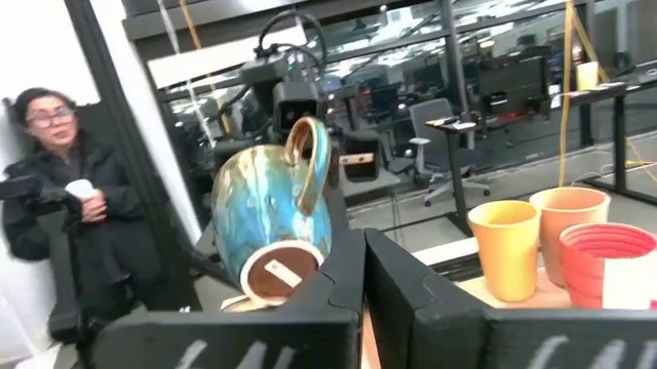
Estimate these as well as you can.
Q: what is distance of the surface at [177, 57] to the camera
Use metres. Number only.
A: 3.39
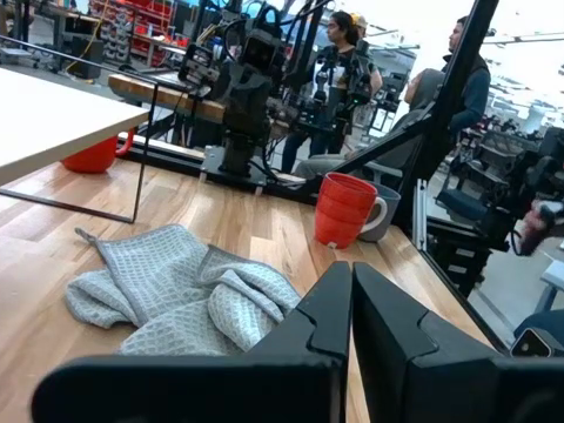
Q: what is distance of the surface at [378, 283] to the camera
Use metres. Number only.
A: 0.09
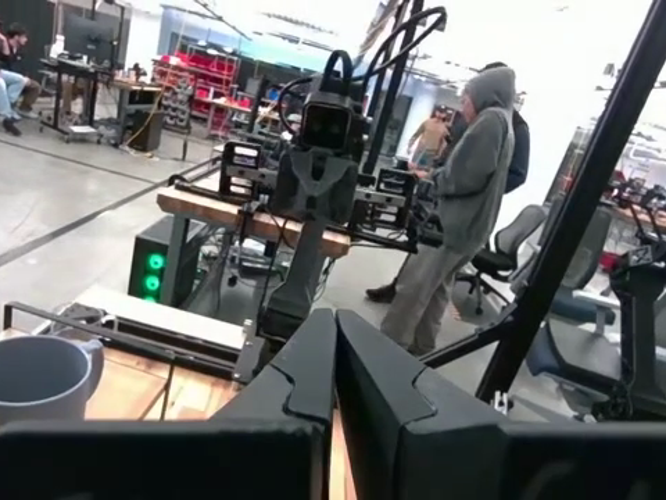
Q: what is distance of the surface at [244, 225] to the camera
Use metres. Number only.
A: 1.76
